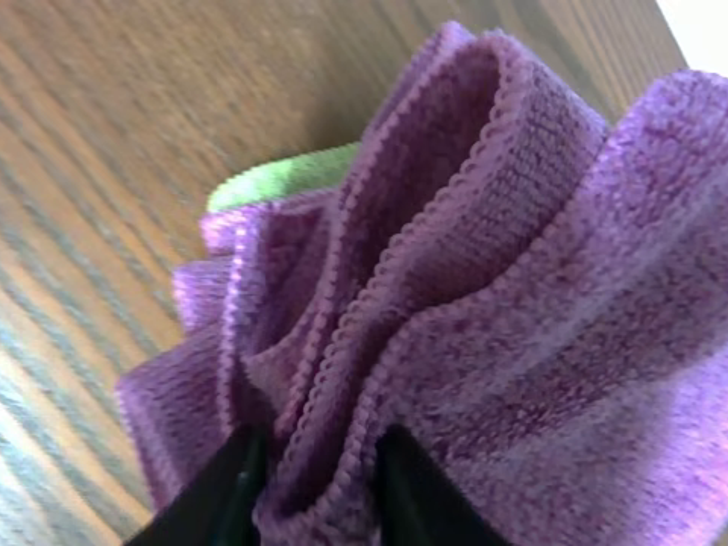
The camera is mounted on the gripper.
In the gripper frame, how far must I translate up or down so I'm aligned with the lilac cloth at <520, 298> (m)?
Move the gripper 0.027 metres up.
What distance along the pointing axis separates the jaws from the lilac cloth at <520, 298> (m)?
About 0.012 metres along the axis.
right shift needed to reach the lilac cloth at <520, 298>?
Yes
